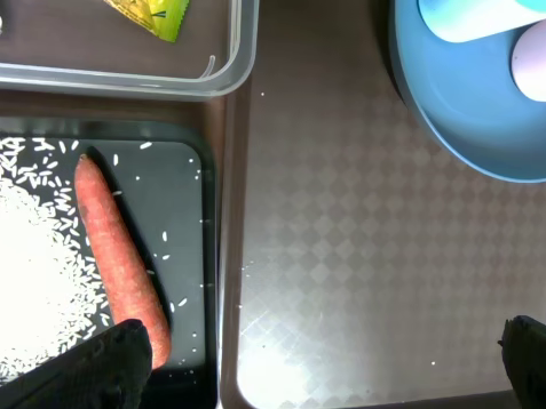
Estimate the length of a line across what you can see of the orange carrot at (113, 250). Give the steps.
Physical span ≈ 13.2 cm
Edge pixels: (79, 163), (158, 367)
Apparent span = √((158 − 79)² + (367 − 163)²) = 219 px
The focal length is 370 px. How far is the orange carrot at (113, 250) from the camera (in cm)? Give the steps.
Distance = focal length × physical span / apparent span = 370 × 13.2 / 219 = 22.3 cm
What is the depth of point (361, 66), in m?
0.256
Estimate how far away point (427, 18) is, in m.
0.253
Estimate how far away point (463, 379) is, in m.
0.314
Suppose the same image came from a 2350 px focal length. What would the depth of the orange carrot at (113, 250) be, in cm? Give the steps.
Distance = focal length × physical span / apparent span = 2350 × 13.2 / 219 = 141.6 cm
